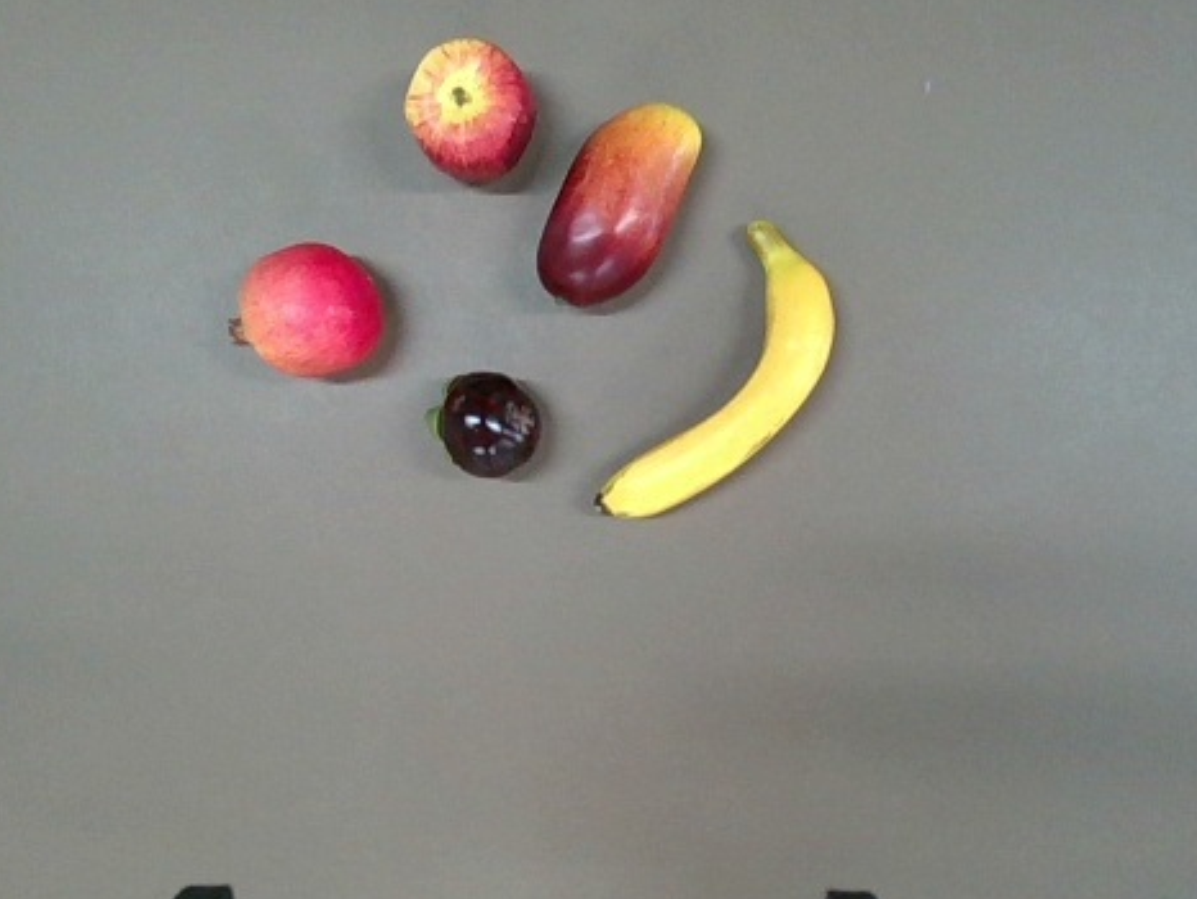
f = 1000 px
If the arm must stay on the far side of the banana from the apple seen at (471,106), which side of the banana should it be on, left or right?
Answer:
Right
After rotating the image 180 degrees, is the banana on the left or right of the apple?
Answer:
Left
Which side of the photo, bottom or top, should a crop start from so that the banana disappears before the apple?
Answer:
Bottom
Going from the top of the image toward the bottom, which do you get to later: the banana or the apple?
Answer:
The banana
